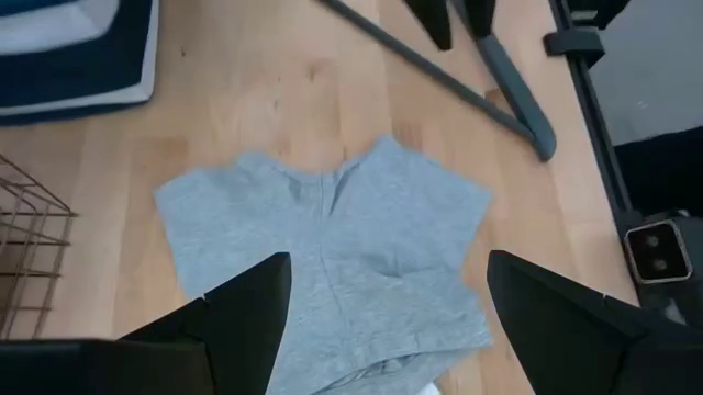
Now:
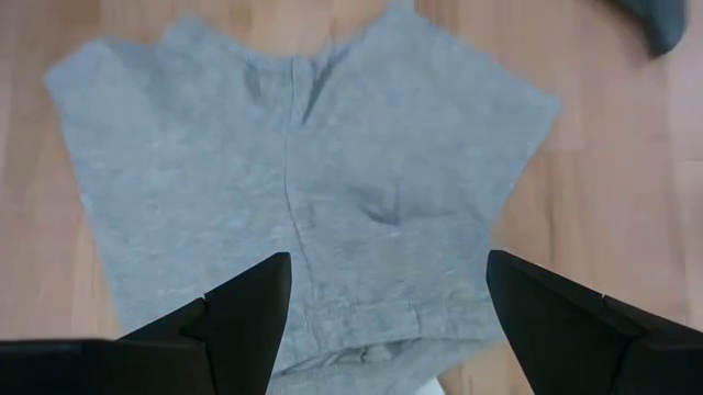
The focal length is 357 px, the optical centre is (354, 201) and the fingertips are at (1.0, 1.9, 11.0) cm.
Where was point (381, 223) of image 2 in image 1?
[387, 276]
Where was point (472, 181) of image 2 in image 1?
[442, 244]
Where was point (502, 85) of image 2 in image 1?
[454, 182]
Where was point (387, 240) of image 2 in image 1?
[392, 287]
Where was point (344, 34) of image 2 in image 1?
[352, 156]
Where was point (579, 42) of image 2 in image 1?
[497, 153]
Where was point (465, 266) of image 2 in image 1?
[443, 299]
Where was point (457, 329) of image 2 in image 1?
[443, 343]
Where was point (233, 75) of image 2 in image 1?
[282, 186]
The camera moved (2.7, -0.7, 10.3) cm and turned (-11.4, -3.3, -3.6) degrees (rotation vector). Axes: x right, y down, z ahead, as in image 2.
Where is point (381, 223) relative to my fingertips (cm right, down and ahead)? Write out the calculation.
Same point in image 1: (387, 276)
Lens distortion: small
With the camera's turn undone = (387, 276) rotated by (11.4, 3.3, 3.6) degrees = (404, 207)
Parallax in x = 404 - 381 = 23 px
Pixels from centre = 404 - 354 = 50 px
Depth = (focal length × move right - pixels from centre × move ahead) / parallax = (357 × 2.7 - 50 × 10.3) / 23 = (963.9 - 515) / 23 = 448.9 / 23 = 19.5 cm
Right of the camera = (x - centre x) × depth / focal length = (381 - 354) × 19.5 / 357 = 1.5 cm
Down from the camera = (y - centre y) × depth / focal length = (223 - 201) × 19.5 / 357 = 1.2 cm
From the fingertips = (right, down, depth) - fingertips = (1.5, 1.2, 19.5) - (1.0, 1.9, 11.0) = (0.5, -0.7, 8.5) cm
If I closed now, would that point be between the fingertips? no
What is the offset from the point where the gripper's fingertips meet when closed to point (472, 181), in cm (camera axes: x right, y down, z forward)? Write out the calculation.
Same point in image 1: (442, 244)
Lens distortion: small
With the camera's turn undone = (442, 244) rotated by (11.4, 3.3, 3.6) degrees = (463, 179)
Parallax in x = 463 - 472 = -9 px, too small to triangulate
Depth ≈ 19.3 cm
Right of the camera = (x - centre x) × depth / focal length = (472 - 354) × 19.3 / 357 = 6.4 cm
Down from the camera = (y - centre y) × depth / focal length = (181 - 201) × 19.3 / 357 = -1.1 cm
From the fingertips = (right, down, depth) - fingertips = (6.4, -1.1, 19.3) - (1.0, 1.9, 11.0) = (5.4, -3.0, 8.3) cm
If I closed now, would that point be between the fingertips? no
